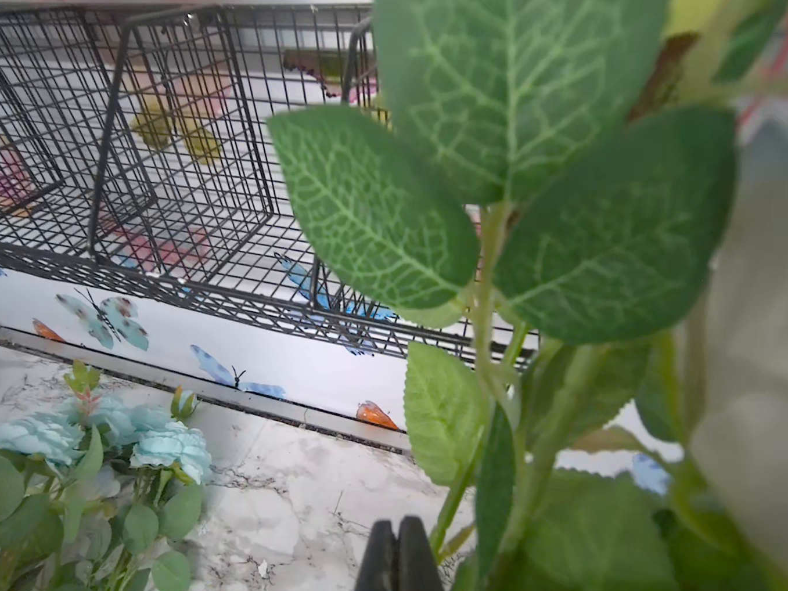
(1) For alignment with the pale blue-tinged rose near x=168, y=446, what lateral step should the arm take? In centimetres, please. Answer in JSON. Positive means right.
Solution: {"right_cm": -21.9}
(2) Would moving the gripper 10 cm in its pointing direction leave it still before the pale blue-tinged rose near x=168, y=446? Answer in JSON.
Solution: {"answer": true}
